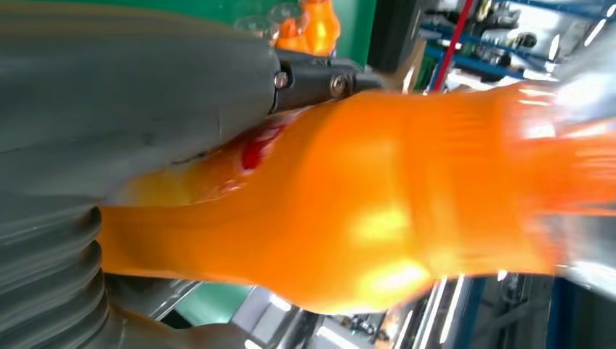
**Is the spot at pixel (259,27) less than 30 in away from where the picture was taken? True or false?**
True

